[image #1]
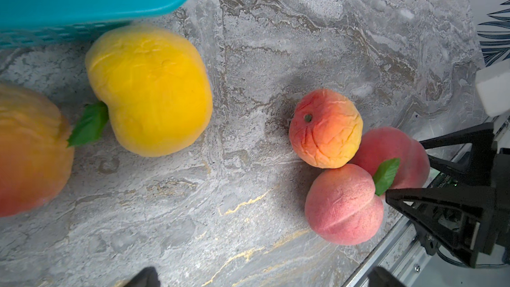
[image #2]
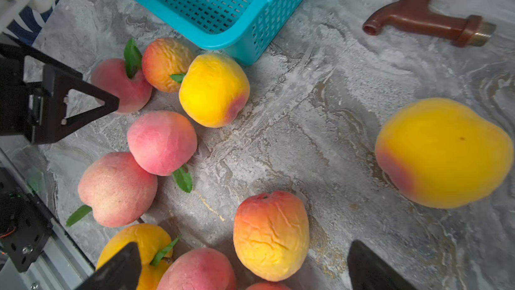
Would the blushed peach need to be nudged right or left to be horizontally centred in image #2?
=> right
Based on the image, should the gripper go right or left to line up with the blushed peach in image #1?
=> right
